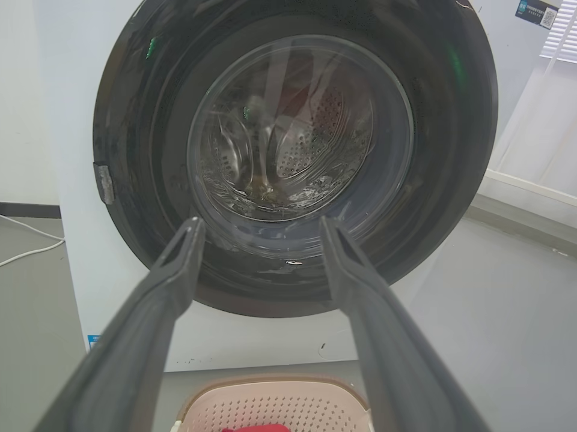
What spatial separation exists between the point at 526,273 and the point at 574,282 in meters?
0.214

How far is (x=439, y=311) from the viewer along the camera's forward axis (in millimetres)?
930

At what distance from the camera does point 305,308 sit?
1.599 ft

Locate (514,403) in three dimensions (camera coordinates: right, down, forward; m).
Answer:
(0.527, 0.439, 0.700)

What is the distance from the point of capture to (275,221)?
1.610 ft

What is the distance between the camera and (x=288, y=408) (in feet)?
1.661

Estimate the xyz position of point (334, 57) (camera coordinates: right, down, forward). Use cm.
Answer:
(5.5, -18.9, 34.7)

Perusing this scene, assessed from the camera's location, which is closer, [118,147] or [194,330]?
[118,147]

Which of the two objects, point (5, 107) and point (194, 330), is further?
point (5, 107)

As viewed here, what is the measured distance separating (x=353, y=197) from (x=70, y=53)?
41.5 cm

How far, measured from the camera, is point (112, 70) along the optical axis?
0.903ft

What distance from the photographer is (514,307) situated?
1013mm

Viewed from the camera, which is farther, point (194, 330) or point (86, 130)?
point (194, 330)

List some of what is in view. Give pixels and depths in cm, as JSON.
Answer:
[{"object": "laundry basket", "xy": [275, 408], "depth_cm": 50.1}]

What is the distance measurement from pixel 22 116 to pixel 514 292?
1.706 meters

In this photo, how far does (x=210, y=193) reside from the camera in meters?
0.418

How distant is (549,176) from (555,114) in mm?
296

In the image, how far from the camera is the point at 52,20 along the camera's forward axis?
263mm
